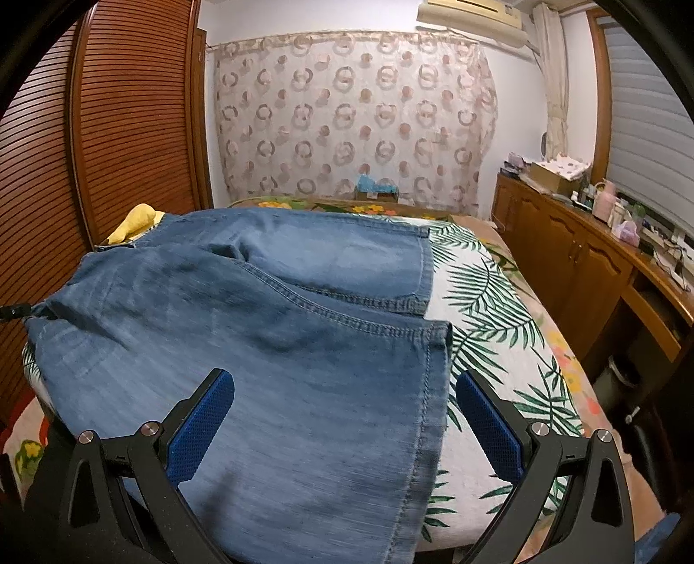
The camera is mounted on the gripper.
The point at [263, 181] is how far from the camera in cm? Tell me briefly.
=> Seen from the camera, the point at [263, 181] lies at a depth of 208 centimeters.
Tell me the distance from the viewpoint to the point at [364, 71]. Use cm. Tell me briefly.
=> In camera coordinates, the point at [364, 71] has a depth of 153 centimeters.
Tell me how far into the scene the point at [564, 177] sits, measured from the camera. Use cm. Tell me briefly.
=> In this image, the depth of the point at [564, 177] is roughly 115 centimeters.
